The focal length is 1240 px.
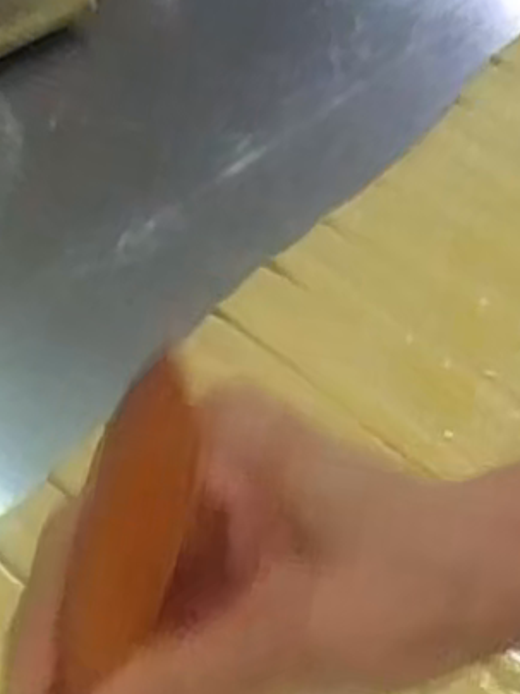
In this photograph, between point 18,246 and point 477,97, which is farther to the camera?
point 477,97

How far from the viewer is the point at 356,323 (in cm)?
66.6

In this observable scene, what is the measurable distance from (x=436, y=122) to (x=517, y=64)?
6.9 cm

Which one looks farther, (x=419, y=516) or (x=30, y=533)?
(x=30, y=533)

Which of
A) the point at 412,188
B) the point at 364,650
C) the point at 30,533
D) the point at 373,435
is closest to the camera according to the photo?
the point at 364,650

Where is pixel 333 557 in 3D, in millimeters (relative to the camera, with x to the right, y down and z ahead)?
(15, 44, 255)

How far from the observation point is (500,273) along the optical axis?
0.696 metres

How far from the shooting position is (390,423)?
639mm

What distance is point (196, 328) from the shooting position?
0.655 meters

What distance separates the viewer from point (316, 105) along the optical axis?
30.54 inches

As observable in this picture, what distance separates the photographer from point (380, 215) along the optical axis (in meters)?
0.711

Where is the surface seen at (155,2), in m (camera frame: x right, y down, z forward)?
(-0.069, -0.222, 0.820)

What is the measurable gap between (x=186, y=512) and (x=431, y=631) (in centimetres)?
5.9

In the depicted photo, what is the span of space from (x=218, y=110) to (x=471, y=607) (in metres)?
0.546

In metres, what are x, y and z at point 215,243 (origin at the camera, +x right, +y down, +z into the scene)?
(-0.026, -0.059, 0.718)

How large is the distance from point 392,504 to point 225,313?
0.401 m

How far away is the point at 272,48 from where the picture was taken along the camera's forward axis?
0.811 meters

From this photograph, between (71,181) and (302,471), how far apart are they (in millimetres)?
490

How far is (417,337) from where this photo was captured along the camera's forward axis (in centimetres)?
66.7

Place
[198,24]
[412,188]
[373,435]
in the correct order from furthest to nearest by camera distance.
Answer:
[198,24] → [412,188] → [373,435]

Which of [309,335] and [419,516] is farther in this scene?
[309,335]

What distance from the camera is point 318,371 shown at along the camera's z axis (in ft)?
2.132
